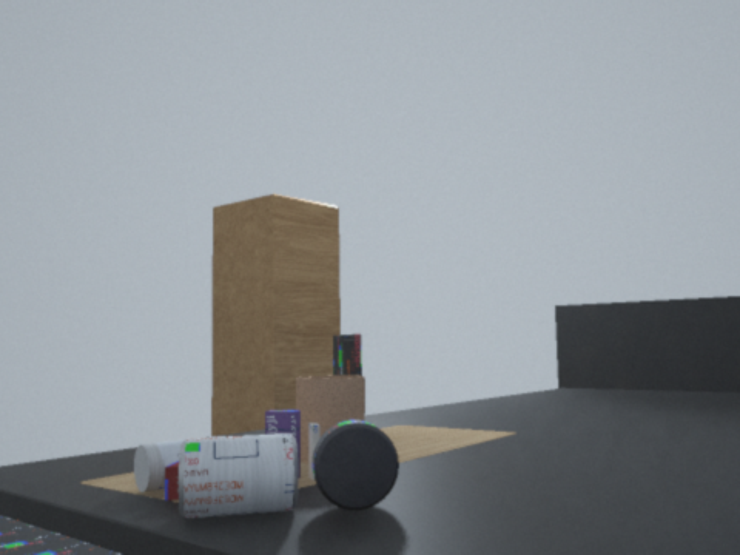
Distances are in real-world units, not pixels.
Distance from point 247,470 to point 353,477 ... 4.1 in
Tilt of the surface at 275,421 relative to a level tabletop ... 90°
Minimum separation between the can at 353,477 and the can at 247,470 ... 0.6 in
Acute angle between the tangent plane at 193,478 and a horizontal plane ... 82°
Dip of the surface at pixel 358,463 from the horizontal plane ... 90°
